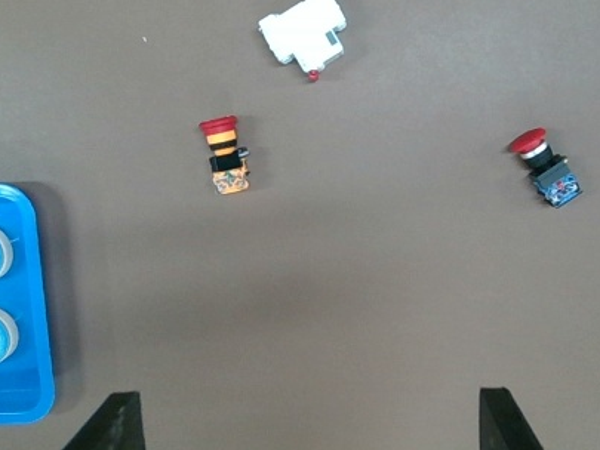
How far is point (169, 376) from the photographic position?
66.3 cm

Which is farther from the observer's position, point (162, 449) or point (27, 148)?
point (162, 449)

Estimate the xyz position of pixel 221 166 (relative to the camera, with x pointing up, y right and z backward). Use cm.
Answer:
(5.9, -7.8, -58.4)

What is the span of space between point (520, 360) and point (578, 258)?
5.02 inches

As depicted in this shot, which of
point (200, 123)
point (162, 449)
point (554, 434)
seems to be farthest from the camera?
point (162, 449)

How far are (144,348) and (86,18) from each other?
14.16 inches

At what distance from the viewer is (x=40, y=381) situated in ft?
2.12

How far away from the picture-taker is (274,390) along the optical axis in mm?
651

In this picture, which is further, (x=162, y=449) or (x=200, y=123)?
(x=162, y=449)

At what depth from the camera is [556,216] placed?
0.58 metres

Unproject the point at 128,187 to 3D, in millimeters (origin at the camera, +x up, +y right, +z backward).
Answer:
(41, -183, -629)

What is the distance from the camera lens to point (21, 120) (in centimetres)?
62.9

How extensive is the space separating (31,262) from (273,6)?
0.36 m

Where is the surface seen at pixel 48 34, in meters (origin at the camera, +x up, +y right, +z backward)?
(0.199, -0.262, -0.608)

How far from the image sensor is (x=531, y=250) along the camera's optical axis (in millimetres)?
592

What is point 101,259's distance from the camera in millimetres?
647

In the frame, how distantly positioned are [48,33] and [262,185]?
275mm

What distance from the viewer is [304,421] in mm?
654

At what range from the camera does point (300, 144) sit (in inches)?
23.64

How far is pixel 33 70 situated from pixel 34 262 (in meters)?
0.20

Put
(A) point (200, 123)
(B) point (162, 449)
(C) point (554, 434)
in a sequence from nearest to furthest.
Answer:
(A) point (200, 123) < (C) point (554, 434) < (B) point (162, 449)

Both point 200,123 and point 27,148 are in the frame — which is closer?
point 200,123

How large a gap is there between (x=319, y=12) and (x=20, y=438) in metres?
0.58
